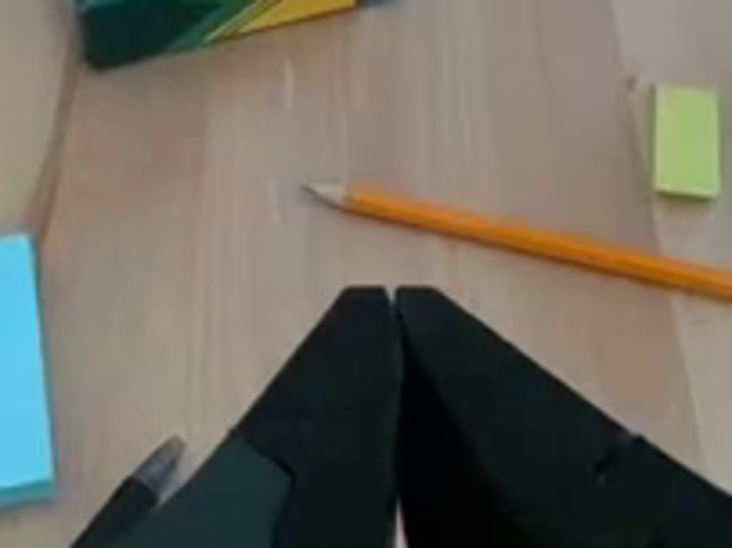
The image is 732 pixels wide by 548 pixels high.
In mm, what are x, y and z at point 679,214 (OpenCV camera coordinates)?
(96, -19, 369)

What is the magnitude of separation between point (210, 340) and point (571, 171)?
0.415ft

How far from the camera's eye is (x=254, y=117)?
384mm

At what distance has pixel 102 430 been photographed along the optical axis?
323 millimetres

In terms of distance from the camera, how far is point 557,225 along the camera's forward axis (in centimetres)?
36.6

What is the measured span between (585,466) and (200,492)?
0.076 ft

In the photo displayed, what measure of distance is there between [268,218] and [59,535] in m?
0.113

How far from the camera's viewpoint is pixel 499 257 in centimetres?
35.8

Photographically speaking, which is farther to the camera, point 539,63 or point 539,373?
point 539,63

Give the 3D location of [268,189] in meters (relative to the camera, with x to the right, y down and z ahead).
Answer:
(-0.031, -0.027, 0.369)

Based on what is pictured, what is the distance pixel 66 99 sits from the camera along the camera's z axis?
1.269ft

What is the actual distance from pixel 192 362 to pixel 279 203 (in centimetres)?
6.0

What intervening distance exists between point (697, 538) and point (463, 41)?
0.355 m

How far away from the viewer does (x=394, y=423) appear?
0.266 ft

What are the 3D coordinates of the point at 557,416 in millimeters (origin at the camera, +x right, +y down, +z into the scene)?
(13, 9, 81)

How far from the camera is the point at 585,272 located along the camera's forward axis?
35.6cm

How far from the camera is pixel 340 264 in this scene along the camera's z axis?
35.5cm

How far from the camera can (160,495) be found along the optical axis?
31.3 cm

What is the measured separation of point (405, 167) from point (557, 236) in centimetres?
5.2
